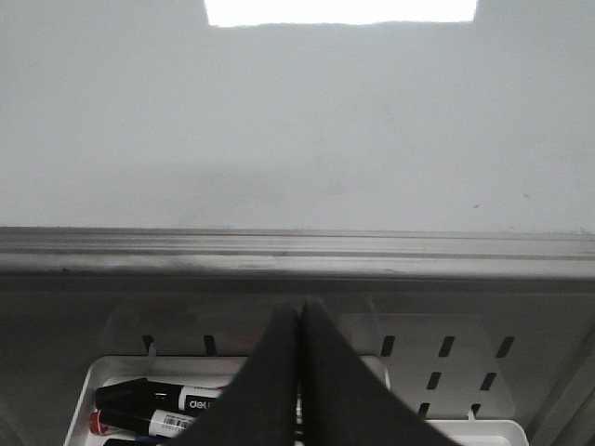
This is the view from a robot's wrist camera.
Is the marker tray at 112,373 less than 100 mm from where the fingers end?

no

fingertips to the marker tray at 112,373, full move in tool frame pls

130 mm left, 147 mm down, 165 mm forward

